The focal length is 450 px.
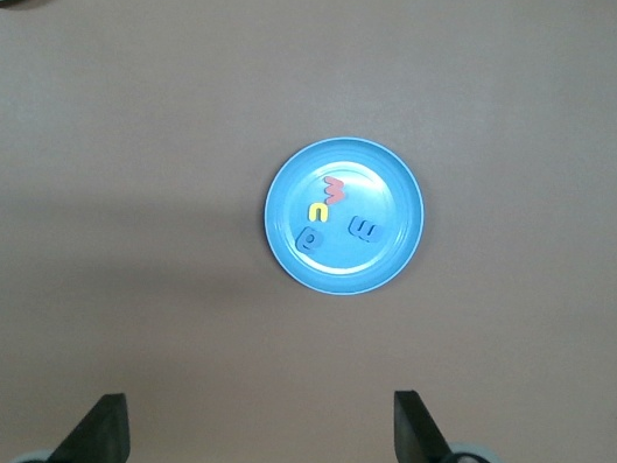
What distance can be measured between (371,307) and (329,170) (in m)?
0.189

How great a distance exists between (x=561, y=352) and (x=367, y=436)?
0.941 ft

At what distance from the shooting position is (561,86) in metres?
0.568

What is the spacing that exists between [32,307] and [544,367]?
0.699 meters

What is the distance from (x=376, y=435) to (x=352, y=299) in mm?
199

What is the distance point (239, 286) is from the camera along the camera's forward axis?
23.43 inches

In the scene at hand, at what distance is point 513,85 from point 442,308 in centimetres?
29.6

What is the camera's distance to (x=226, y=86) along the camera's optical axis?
1.834ft

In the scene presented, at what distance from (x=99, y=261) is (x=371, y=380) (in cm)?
39.9

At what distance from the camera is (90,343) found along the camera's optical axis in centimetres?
60.0

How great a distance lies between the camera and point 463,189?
58.4 cm

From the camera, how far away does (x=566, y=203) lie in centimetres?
58.9

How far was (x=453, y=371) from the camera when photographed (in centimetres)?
61.8

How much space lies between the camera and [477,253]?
1.955ft

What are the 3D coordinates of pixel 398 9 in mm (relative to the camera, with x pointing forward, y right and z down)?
(551, 109, -269)

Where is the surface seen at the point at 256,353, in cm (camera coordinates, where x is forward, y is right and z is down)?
(60.8, -7.1, 16.6)

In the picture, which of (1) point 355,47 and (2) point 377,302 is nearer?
(1) point 355,47

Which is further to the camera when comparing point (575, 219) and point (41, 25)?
point (575, 219)

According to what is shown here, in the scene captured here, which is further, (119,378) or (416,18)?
(119,378)

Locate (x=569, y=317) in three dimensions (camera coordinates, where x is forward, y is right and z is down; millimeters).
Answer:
(611, 349, 115)

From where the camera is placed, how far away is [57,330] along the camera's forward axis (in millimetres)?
597
